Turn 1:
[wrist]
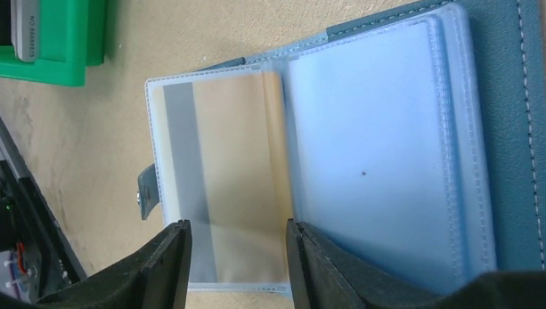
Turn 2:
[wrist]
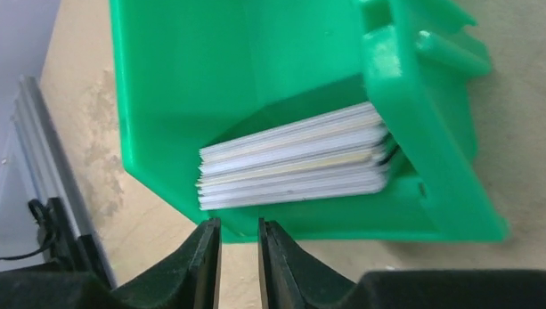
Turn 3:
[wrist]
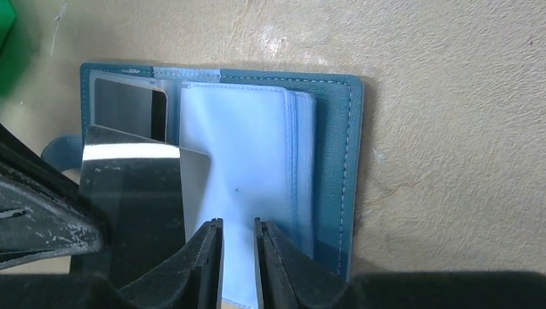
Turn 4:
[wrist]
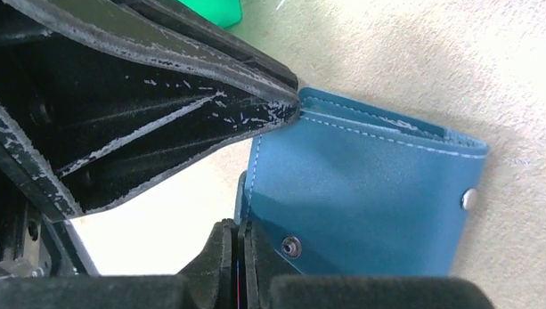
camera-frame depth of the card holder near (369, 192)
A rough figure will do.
Around 125 millimetres
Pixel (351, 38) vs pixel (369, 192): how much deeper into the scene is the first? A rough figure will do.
Around 21 millimetres
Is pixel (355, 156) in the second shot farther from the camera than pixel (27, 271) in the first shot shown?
No
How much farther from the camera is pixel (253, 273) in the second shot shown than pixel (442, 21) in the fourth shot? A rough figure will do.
92 millimetres
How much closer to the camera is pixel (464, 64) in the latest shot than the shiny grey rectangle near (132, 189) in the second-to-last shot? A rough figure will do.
44 millimetres
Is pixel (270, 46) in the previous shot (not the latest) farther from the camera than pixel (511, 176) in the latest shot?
Yes
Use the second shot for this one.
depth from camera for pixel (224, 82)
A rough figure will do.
Around 193 millimetres
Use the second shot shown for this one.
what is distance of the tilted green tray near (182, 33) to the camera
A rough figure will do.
Around 180 millimetres
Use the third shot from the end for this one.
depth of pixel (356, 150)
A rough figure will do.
Around 122 millimetres
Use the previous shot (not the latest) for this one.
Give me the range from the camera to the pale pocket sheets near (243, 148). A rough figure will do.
Around 149 millimetres
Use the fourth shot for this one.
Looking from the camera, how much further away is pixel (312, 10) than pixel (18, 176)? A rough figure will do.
Around 63 millimetres
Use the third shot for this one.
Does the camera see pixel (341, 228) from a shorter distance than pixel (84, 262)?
Yes
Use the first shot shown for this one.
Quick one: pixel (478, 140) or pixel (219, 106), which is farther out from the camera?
Pixel (219, 106)
